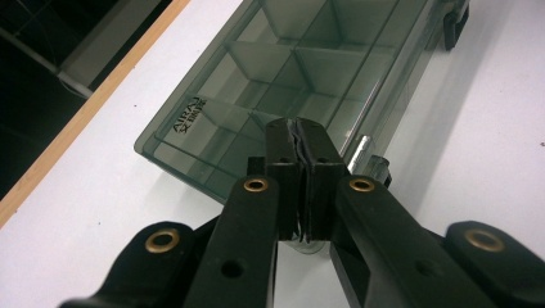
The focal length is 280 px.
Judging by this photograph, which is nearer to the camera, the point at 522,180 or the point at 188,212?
the point at 522,180

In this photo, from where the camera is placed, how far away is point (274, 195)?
0.238ft

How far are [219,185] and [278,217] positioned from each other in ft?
0.23

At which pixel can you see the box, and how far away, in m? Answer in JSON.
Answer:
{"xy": [309, 58], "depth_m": 0.164}

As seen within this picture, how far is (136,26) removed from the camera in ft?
5.28

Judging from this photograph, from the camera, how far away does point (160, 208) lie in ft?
0.69

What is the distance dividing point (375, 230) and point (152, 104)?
0.895 feet

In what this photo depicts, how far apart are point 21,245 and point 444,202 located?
1.137 ft

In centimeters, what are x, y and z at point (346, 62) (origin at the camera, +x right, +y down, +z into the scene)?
(4.0, -5.0, 15.1)

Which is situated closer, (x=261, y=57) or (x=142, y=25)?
(x=261, y=57)

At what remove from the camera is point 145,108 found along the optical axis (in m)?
0.28

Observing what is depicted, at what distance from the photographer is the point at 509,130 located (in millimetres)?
135

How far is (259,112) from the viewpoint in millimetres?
150

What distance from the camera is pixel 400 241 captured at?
2.24 inches

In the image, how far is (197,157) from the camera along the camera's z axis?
153mm

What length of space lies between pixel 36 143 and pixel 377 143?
1.54m

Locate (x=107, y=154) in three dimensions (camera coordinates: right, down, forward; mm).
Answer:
(-162, 0, 273)

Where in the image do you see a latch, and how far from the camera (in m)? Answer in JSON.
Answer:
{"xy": [373, 161], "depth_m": 0.121}
